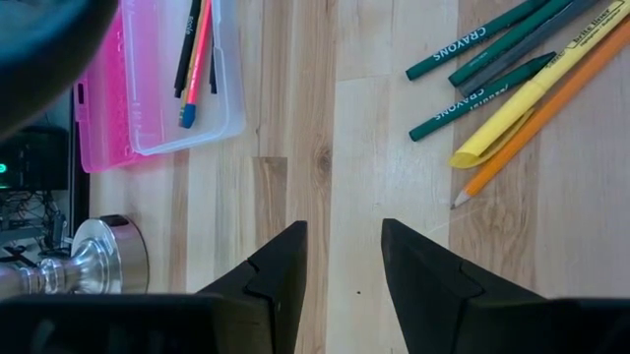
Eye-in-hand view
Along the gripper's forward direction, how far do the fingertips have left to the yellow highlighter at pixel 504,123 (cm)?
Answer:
8.5
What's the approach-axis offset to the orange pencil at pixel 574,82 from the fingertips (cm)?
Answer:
7.9
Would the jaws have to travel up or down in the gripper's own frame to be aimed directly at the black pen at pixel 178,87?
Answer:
up
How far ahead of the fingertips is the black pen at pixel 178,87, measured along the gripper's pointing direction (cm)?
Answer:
24.4
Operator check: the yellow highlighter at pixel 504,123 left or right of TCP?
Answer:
right
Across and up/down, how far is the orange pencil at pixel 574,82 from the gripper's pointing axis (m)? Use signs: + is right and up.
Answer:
+0.126, +0.047
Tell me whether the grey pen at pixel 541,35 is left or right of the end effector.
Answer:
right
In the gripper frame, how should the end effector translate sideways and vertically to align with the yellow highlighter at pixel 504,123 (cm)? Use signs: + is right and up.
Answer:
+9.7, +2.4
